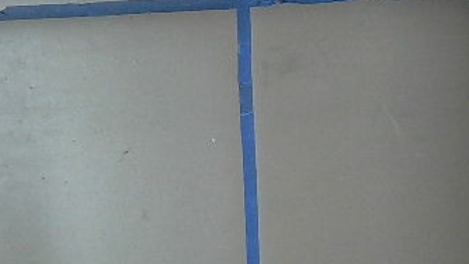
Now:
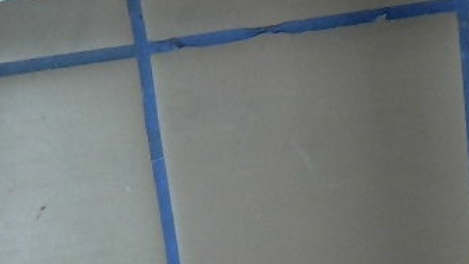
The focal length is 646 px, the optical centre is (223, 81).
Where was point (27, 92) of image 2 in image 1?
[122, 34]
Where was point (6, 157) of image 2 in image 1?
[94, 97]
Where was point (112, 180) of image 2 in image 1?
[198, 130]
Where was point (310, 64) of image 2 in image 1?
[409, 31]
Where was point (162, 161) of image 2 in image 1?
[251, 115]
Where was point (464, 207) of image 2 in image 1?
out of view
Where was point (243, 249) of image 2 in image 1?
[322, 211]
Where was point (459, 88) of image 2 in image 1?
out of view
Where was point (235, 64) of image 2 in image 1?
[334, 24]
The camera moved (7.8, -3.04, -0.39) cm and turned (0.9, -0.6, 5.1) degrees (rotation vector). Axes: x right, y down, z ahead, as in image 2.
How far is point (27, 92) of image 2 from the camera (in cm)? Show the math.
In image 1: (122, 34)
Lens distortion: small
With the camera's turn undone = (122, 34) rotated by (-0.9, 0.6, -5.1) degrees = (126, 53)
Shift in x = 126 - 27 = 99 px
Pixels from centre = 126 - 223 = -97 px
Depth = (focal length * move right - pixels from centre * move ahead) / shift = (646 * 7.8 - (-97) * (-0.39)) / 99 = (5038.8 - 37.83) / 99 = 5000.97 / 99 = 50.5 cm
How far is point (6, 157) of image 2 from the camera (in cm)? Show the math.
In image 1: (94, 97)
Lens distortion: small
With the camera's turn undone = (94, 97) rotated by (-0.9, 0.6, -5.1) degrees = (103, 118)
Shift in x = 103 - 6 = 97 px
Pixels from centre = 103 - 223 = -120 px
Depth = (focal length * move right - pixels from centre * move ahead) / shift = (646 * 7.8 - (-120) * (-0.39)) / 97 = (5038.8 - 46.8) / 97 = 4992 / 97 = 51.5 cm
